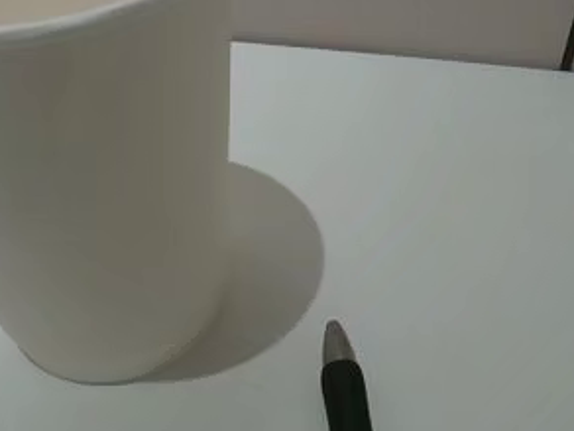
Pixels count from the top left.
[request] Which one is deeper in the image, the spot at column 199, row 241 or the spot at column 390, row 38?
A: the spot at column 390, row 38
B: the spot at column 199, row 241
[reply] A
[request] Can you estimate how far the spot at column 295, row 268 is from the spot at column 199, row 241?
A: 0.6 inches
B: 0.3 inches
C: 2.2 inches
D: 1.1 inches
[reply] C
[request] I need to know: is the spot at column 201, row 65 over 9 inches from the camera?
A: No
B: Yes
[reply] A
